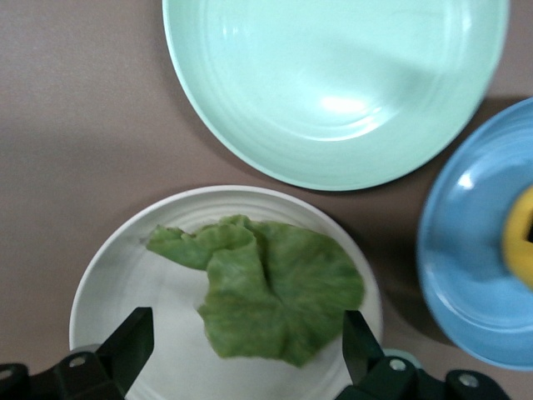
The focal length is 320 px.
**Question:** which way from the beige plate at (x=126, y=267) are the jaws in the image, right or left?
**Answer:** right

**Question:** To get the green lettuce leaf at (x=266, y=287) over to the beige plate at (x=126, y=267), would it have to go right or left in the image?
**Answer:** left

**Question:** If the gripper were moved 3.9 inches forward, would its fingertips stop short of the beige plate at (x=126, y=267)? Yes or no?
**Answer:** no

